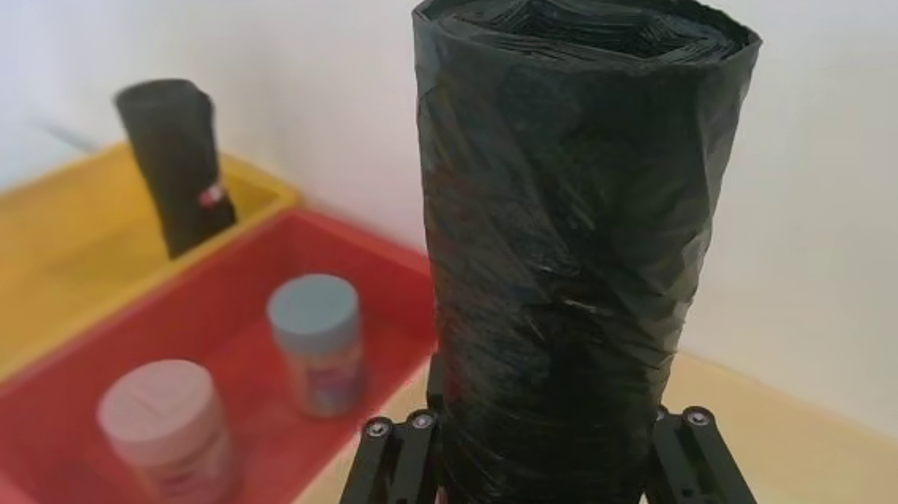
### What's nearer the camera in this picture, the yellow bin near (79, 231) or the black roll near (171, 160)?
the black roll

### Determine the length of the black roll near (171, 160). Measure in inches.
4.1 inches

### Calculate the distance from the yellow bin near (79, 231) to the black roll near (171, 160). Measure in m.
0.176 metres

